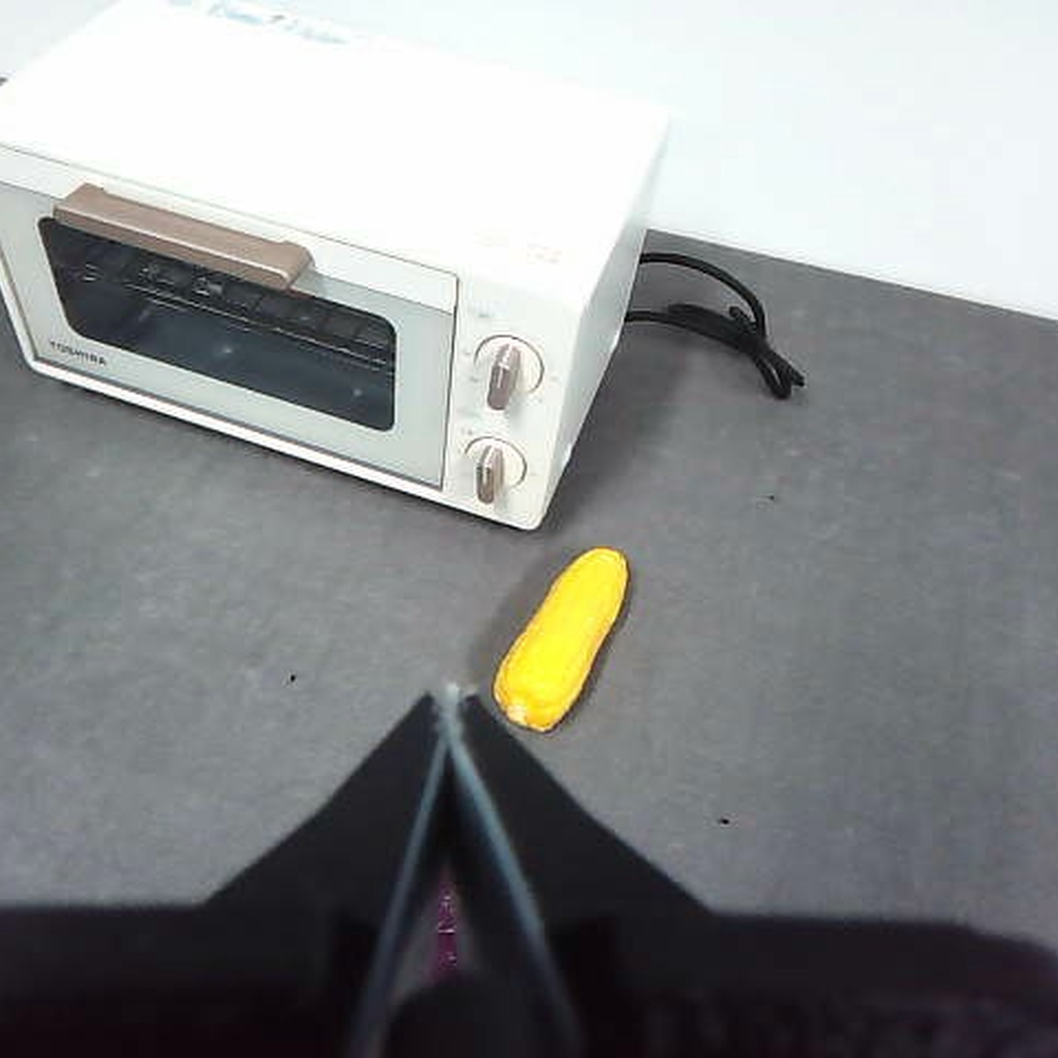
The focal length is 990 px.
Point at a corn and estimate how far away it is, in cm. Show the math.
Pixel: (543, 671)
Opposite edges: (531, 619), (596, 651)
Apparent size = √((596 − 531)² + (651 − 619)²) = 72 px
Actual size ≈ 4.0 cm
Distance = focal length × actual size / apparent size = 990 × 4.0 / 72 = 55.0 cm
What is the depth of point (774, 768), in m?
0.553
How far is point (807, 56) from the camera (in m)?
0.746
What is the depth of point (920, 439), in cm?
73.6
